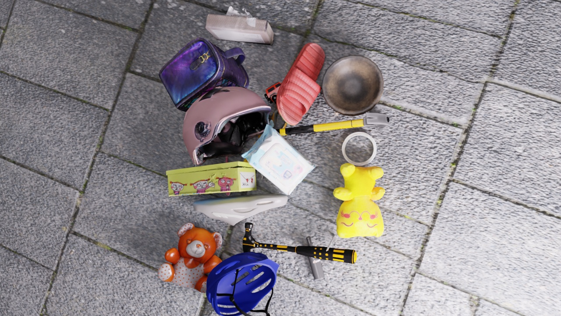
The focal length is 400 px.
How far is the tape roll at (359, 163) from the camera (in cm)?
109.7
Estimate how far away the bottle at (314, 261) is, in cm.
108.9
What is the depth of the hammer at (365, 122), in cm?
106.1
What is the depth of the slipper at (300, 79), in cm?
108.1
